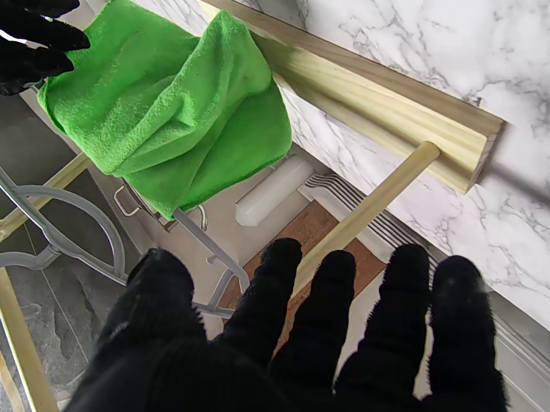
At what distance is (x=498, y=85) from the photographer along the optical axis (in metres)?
0.166

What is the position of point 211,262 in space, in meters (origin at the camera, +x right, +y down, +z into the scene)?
(-0.107, 0.097, 0.532)

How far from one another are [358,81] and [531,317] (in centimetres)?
35.4

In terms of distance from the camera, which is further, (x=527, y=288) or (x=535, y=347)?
(x=535, y=347)

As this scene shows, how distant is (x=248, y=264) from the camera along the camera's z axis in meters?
0.523

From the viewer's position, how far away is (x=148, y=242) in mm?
578

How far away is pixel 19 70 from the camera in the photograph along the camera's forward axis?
245mm

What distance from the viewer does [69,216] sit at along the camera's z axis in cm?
66.5

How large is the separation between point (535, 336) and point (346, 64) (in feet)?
1.383

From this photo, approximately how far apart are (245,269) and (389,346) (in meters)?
0.426

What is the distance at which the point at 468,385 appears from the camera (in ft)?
0.300

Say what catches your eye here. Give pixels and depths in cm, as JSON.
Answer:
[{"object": "towel", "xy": [166, 103], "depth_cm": 24.9}]

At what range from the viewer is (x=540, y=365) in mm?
376

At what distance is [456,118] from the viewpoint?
19.2cm

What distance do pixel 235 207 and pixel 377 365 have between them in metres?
0.485

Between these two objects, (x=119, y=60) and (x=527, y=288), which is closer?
(x=119, y=60)

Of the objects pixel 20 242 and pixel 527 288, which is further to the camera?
pixel 20 242

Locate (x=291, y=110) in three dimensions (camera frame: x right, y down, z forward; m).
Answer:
(0.024, -0.137, 0.456)
